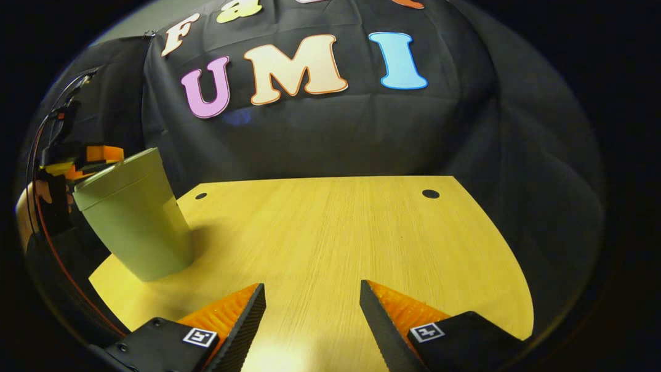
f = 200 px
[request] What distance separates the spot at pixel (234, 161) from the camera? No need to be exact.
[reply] 0.78 meters
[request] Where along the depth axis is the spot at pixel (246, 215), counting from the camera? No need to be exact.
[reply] 0.51 meters
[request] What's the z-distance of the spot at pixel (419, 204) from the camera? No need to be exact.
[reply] 0.50 meters
